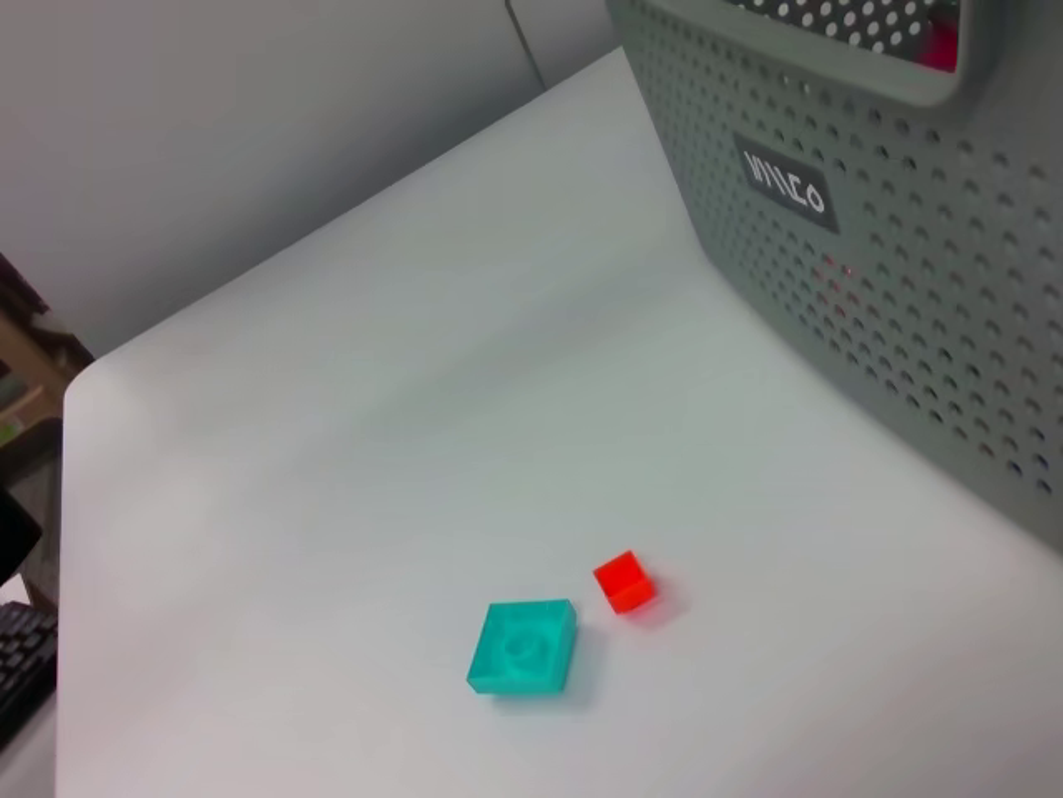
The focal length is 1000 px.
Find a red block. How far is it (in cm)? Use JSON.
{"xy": [627, 579], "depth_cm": 34.0}
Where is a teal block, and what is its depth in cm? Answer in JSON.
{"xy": [527, 645], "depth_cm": 33.8}
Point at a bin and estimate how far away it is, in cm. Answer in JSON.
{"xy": [897, 250], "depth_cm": 26.6}
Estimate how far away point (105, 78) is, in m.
0.65
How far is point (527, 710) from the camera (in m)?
0.33
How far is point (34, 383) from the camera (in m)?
2.23
